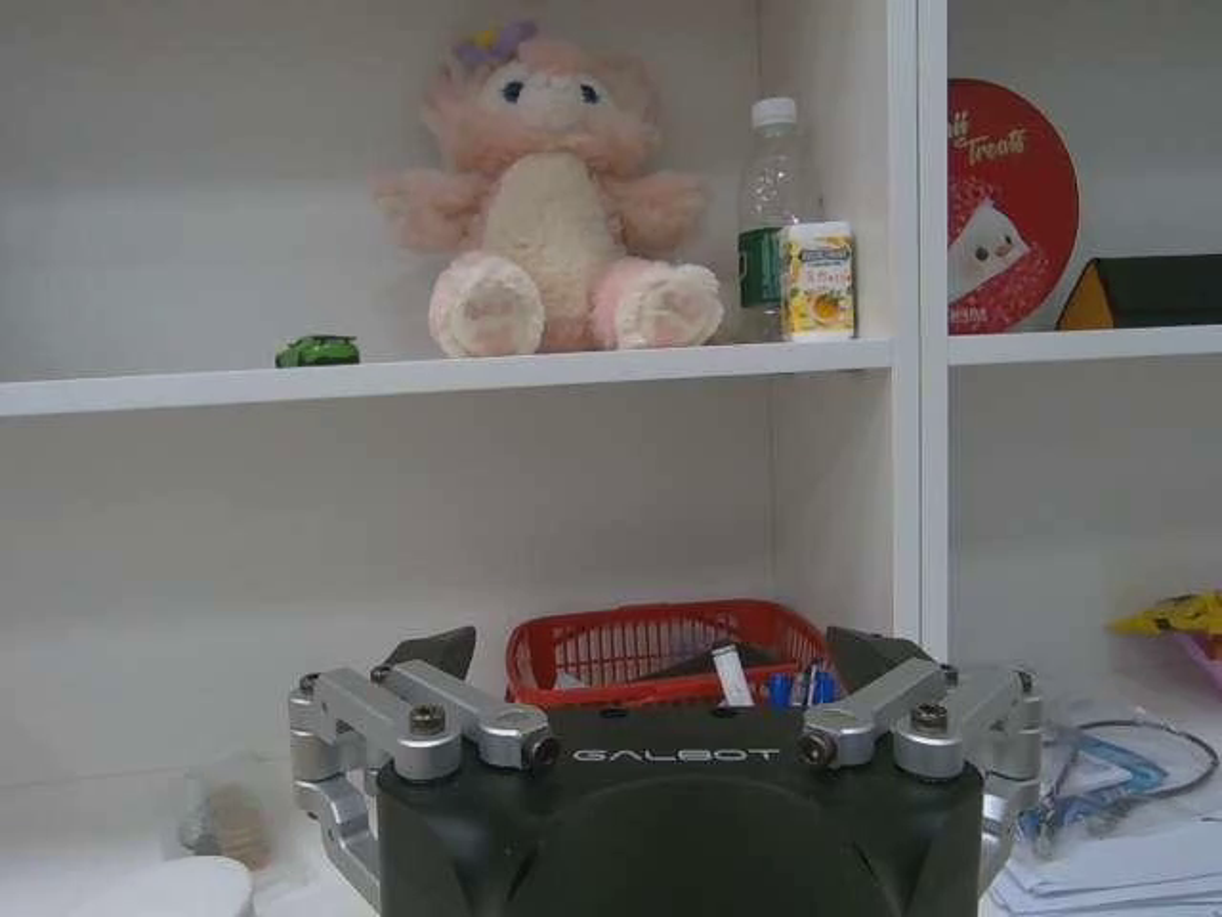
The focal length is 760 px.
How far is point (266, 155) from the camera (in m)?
0.635
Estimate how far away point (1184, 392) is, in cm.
77.2
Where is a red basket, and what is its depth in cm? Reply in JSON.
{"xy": [608, 650], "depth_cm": 70.8}
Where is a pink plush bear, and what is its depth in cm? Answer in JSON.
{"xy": [545, 125], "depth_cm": 55.4}
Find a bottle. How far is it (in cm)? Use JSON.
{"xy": [774, 191], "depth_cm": 55.0}
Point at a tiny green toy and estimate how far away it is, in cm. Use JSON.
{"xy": [316, 348], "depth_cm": 50.0}
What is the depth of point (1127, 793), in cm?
53.2
